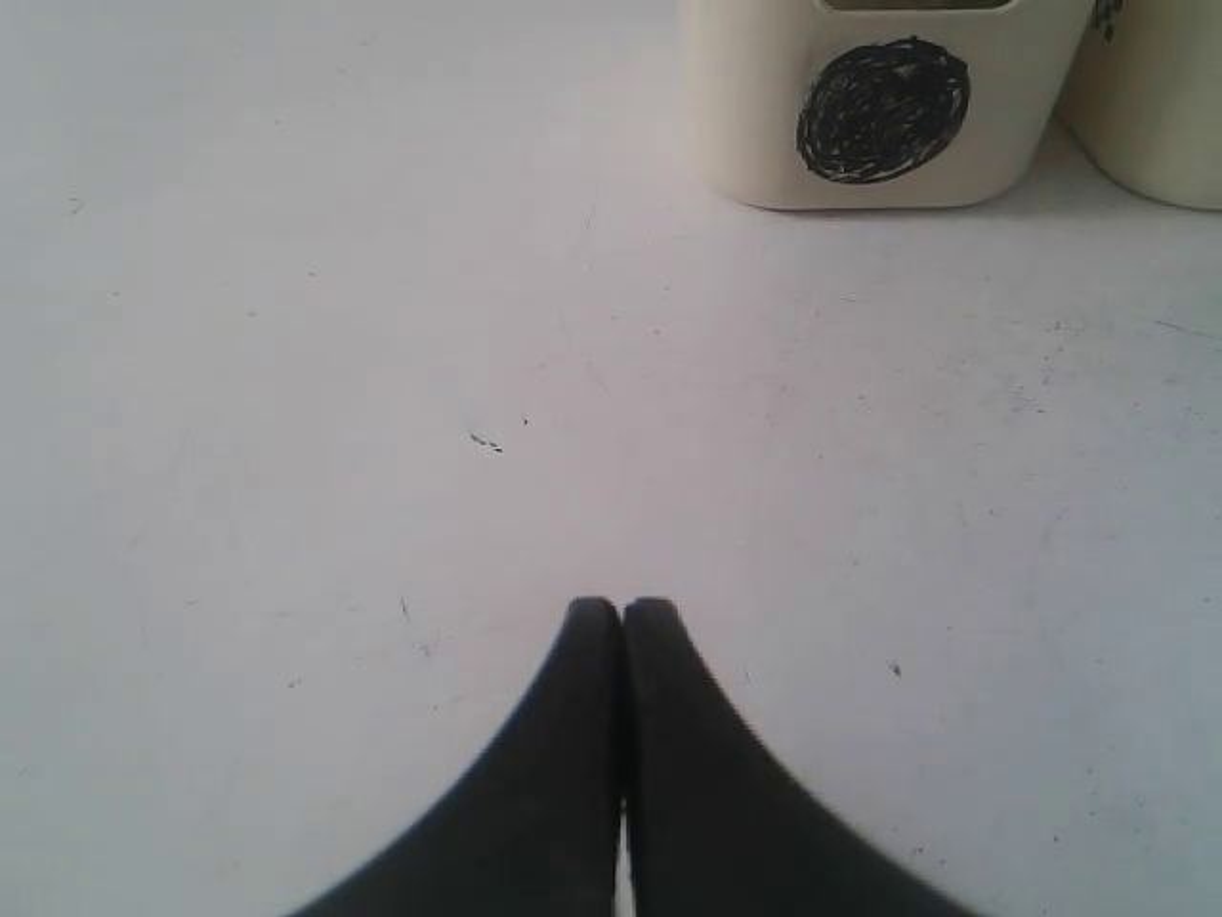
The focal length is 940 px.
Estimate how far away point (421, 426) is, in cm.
32.8
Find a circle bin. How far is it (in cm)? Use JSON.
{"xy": [877, 107], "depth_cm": 38.4}
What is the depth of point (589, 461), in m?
0.31
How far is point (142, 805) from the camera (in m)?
0.23
